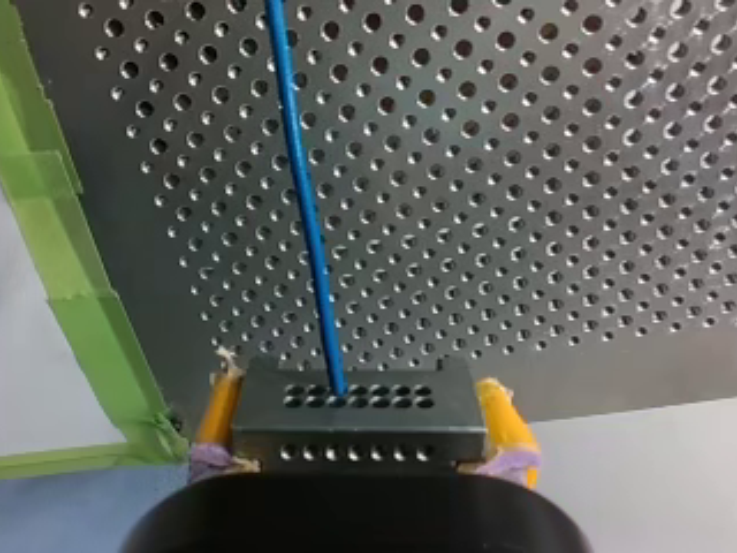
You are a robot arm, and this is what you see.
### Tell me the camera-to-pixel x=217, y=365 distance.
Roughly 44.5 cm.

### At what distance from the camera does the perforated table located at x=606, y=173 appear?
It's about 37.2 cm away.

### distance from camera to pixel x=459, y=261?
Looks like 40.2 cm.

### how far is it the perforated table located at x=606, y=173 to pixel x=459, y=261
9.1 cm

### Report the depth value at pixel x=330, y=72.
About 34.1 cm.

